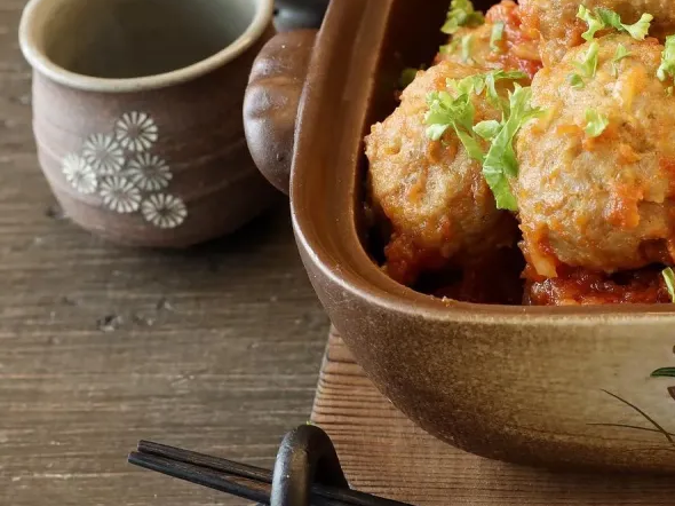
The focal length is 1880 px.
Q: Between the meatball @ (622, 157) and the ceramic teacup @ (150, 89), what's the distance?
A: about 12.9 centimeters
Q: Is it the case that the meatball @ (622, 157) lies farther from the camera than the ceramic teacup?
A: no
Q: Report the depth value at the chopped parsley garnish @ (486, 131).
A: about 35.2 centimeters
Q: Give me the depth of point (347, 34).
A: about 38.6 centimeters
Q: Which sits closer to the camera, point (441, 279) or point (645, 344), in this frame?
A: point (645, 344)
